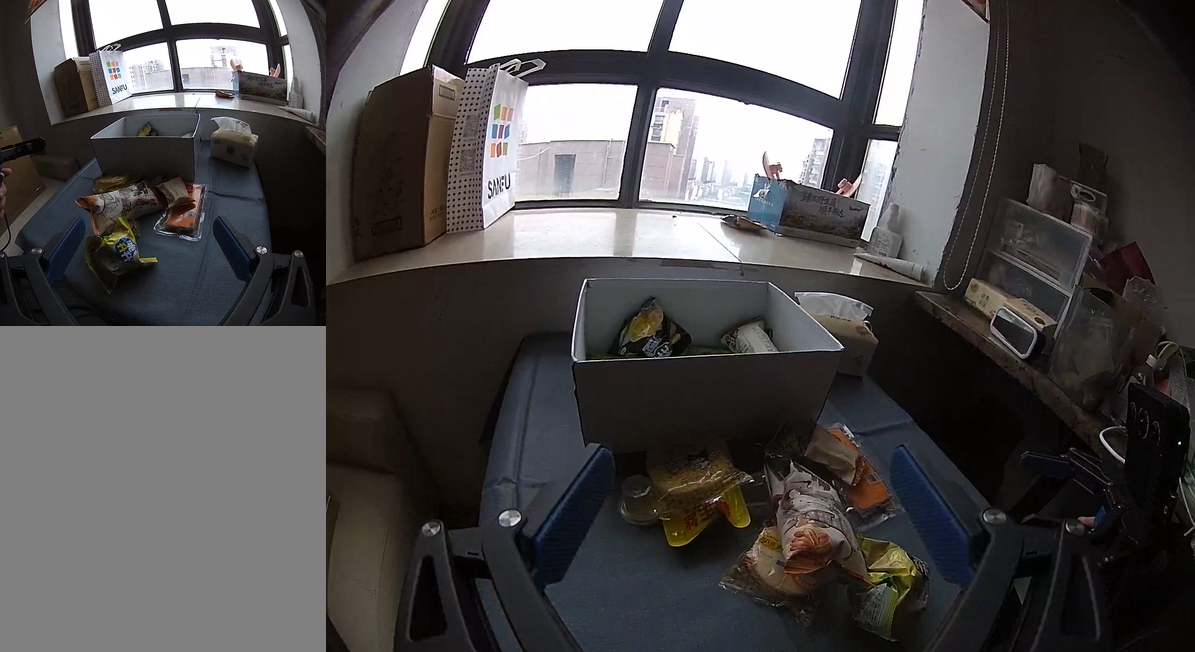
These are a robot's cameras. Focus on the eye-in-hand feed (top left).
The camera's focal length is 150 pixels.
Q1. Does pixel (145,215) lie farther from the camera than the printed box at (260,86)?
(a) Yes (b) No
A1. b

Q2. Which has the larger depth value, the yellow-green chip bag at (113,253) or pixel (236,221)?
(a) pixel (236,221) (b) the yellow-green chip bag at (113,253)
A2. a

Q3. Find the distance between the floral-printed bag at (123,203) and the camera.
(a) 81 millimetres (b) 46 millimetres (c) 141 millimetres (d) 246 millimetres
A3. d

